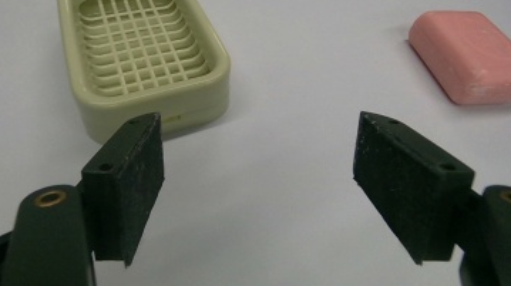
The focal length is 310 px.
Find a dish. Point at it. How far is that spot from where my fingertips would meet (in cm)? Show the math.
Where the fingertips would meet: at (254, 133), depth ≈ 11.2 cm
Dish: at (141, 49), depth ≈ 19.3 cm
Ahead = object depth − fingertip depth = 19.3 − 11.2 = 8.1 cm
Right of the fingertips ≈ -6.3 cm
Down from the fingertips ≈ -4.8 cm
Total distance = √(ahead² + right² + down²) = √(8.1² + (-6.3)² + (-4.8)²) = 11.3 cm
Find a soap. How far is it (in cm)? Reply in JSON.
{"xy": [473, 53], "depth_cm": 20.2}
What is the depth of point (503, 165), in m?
0.18
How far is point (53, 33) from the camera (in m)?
0.22
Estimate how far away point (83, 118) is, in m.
0.16
